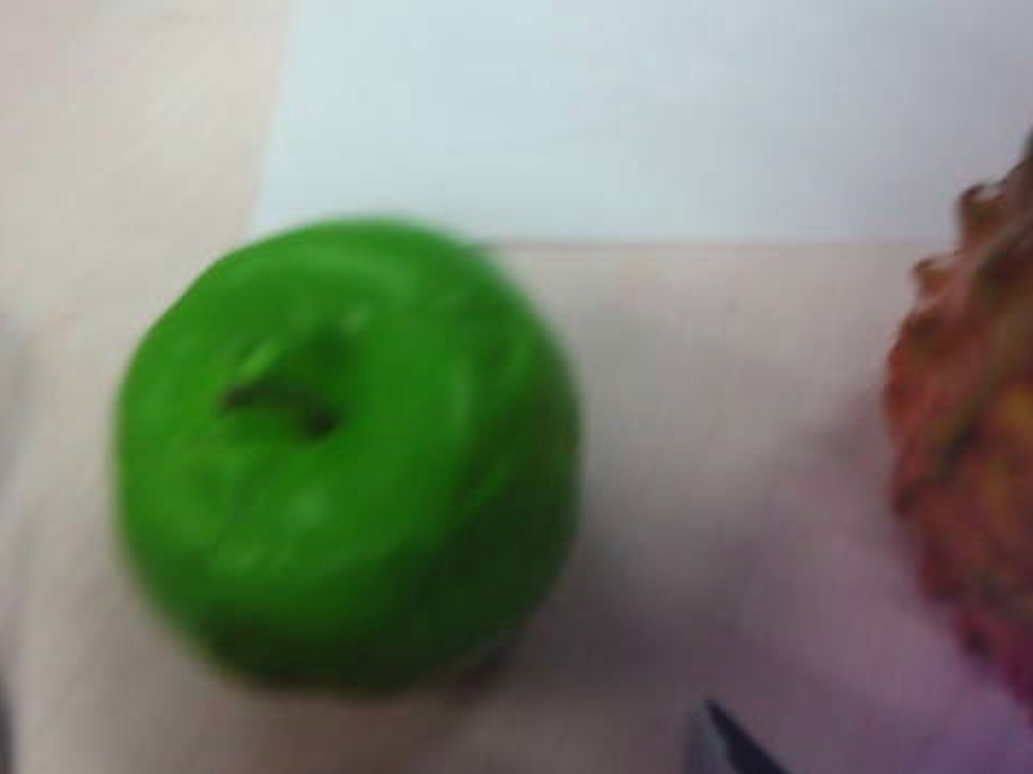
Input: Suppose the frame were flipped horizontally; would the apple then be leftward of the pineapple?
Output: No
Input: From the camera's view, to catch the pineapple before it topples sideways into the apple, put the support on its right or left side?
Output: Left
